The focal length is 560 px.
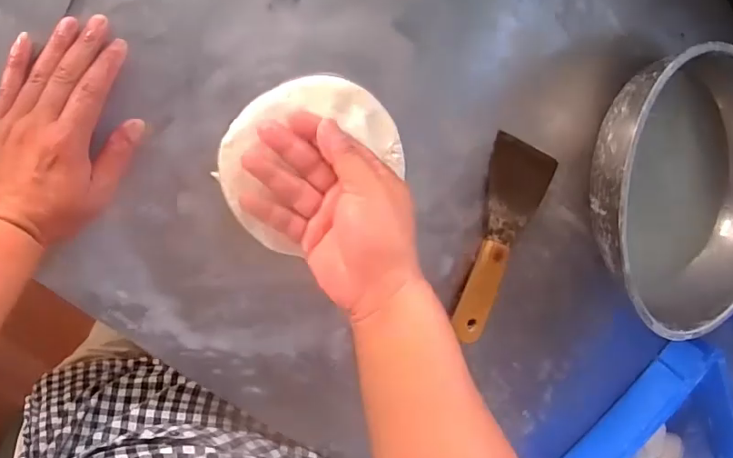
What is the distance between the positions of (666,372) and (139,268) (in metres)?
0.61

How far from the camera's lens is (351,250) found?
38.7 centimetres

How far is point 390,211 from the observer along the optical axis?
37.8cm

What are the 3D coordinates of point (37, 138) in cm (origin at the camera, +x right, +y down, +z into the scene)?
(-21.8, -6.7, 32.9)

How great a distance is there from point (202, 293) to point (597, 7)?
449 millimetres

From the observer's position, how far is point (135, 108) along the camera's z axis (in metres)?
0.39

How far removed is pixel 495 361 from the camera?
0.57 meters

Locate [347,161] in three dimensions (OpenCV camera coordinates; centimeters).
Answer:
(-1.3, -4.7, 39.2)

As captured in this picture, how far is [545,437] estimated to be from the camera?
61.8cm

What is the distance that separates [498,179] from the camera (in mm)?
486

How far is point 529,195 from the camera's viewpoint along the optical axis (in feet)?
1.65

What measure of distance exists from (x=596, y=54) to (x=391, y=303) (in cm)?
32.2

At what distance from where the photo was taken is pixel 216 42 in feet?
1.28

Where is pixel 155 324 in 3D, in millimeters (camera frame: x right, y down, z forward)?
(-175, 79, 438)

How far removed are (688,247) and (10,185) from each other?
0.66 metres

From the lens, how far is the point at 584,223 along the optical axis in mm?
536
